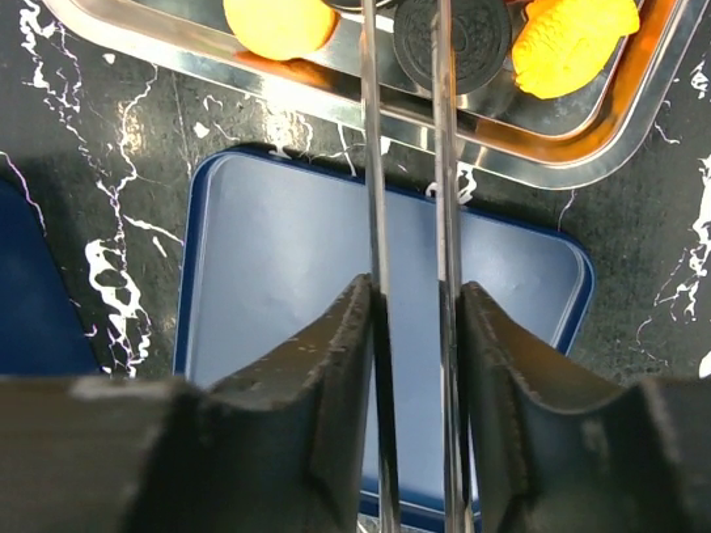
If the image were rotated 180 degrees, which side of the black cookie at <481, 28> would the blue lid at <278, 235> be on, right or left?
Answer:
right
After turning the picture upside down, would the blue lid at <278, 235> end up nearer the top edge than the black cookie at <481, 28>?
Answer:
yes
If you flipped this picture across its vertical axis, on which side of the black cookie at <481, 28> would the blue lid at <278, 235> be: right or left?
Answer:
right
